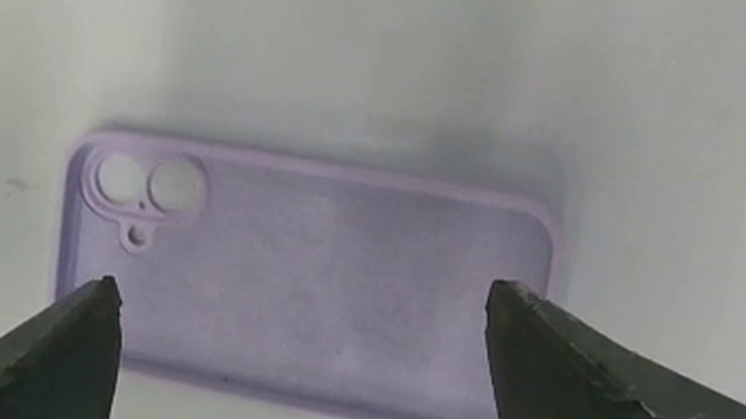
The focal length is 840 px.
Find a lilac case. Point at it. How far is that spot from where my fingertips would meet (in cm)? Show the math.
Where the fingertips would meet: at (302, 297), depth ≈ 14.9 cm
Lilac case: at (311, 283), depth ≈ 25.2 cm
Ahead = object depth − fingertip depth = 25.2 − 14.9 = 10.3 cm
Right of the fingertips ≈ 0.2 cm
Down from the fingertips ≈ 0.7 cm
Distance = √(ahead² + right² + down²) = √(10.3² + 0.2² + 0.7²) = 10.3 cm
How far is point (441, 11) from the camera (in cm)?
23.9
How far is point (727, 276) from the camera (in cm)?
23.0
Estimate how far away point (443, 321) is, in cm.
24.4
